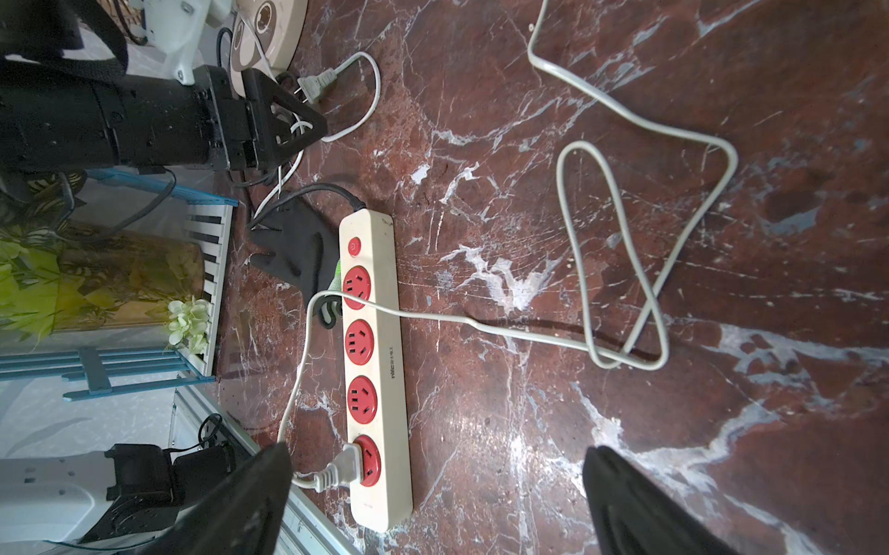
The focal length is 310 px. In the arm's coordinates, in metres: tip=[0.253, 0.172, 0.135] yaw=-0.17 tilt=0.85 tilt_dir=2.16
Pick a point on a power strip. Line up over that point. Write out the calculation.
Power strip: at (372, 328)
Going straight down, the gripper lands at: (563, 386)
Offset right in the image ≈ -0.145 m
Offset up in the image ≈ 0.030 m
Image right, in the arm's axes = (cos(yaw), sin(yaw)) = (cos(-0.17), sin(-0.17)) = (0.986, -0.169)
Image up, in the arm's axes = (-sin(yaw), cos(yaw)) = (0.169, 0.986)
Move = offset right × image right + offset up × image up = -0.145 × (0.986, -0.169) + 0.030 × (0.169, 0.986) = (-0.138, 0.054) m
Goal = tip + move = (0.253, 0.172) + (-0.138, 0.054) = (0.115, 0.226) m
Length of the move = √((-0.138)² + 0.054²) = 0.148 m
Lined up already (within 0.02 m)? 0.148 ≥ 0.02, so no
